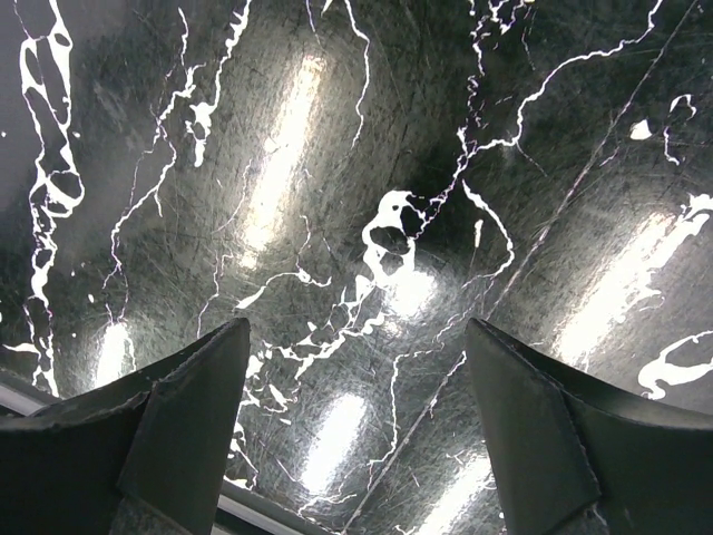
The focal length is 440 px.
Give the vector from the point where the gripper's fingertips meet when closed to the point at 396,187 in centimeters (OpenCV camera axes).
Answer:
(1.6, -5.3, 2.4)

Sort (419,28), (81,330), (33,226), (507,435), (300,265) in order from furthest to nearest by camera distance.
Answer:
(81,330) > (33,226) > (300,265) > (419,28) > (507,435)

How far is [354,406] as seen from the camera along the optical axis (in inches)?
8.59

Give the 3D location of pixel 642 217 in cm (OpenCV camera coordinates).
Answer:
(10.4, -2.0, 15.9)

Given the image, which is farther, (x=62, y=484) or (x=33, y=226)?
(x=33, y=226)

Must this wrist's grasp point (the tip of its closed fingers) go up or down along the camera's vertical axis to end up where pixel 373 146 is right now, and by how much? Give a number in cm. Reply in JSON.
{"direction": "up", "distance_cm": 6.8}

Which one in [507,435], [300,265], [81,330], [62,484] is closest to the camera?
[62,484]

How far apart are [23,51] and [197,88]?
80 mm

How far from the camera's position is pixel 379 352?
0.668 feet

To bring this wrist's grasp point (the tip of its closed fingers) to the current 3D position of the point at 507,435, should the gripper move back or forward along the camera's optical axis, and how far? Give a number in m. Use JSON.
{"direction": "back", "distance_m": 0.040}

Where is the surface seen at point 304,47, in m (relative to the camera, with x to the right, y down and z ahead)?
(-0.021, -0.083, 0.160)

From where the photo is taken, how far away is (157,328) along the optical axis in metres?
0.225

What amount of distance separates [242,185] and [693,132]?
0.169m

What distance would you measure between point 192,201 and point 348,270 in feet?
0.249

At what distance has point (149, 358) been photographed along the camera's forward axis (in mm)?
234

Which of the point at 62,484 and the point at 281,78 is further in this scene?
the point at 281,78

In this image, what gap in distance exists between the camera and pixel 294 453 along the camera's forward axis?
0.239 meters

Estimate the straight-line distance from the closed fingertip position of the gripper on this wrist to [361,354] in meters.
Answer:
0.060

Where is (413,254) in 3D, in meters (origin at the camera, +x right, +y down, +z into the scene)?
(0.022, -0.007, 0.182)

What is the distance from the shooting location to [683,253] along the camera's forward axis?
0.529 feet

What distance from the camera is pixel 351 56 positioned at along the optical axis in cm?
15.9

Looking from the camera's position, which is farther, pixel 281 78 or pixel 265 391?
pixel 265 391

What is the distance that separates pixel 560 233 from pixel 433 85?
7.4cm

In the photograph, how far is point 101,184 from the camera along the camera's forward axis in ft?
0.654

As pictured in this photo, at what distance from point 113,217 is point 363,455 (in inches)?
6.78

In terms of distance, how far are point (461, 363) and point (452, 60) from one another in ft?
0.410

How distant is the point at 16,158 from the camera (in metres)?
0.203
